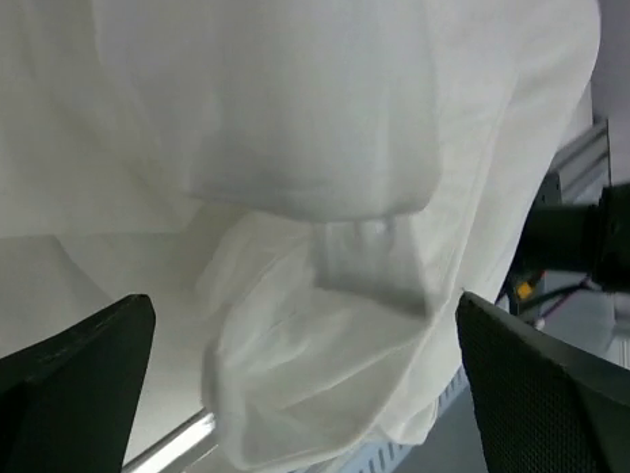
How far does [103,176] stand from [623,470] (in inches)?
7.34

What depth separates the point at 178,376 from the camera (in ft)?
0.76

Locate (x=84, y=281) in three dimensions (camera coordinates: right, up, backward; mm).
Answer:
(-88, -17, -198)

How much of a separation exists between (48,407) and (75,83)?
13.9 centimetres

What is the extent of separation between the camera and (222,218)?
24.6cm

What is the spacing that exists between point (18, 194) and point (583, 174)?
2.063ft

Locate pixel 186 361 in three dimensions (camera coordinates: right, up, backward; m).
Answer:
(-0.058, -0.056, -0.235)

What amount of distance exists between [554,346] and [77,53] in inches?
7.19

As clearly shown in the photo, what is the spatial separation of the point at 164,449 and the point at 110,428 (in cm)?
12.3

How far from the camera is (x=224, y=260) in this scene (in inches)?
9.50

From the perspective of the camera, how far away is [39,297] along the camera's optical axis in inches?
7.32

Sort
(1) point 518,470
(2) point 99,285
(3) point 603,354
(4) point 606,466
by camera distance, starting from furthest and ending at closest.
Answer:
1. (3) point 603,354
2. (2) point 99,285
3. (1) point 518,470
4. (4) point 606,466

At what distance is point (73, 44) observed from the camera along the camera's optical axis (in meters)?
0.19

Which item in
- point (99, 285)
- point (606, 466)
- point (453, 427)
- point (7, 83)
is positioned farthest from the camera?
point (453, 427)

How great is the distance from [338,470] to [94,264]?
202 millimetres

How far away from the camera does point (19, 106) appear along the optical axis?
0.582 ft

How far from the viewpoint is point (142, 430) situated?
22.0cm

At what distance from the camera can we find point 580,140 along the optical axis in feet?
2.06

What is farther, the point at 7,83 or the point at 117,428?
the point at 7,83

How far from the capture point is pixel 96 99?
19.7cm

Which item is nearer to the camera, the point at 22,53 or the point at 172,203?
the point at 22,53

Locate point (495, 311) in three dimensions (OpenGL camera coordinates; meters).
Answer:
(0.043, -0.018, -0.128)
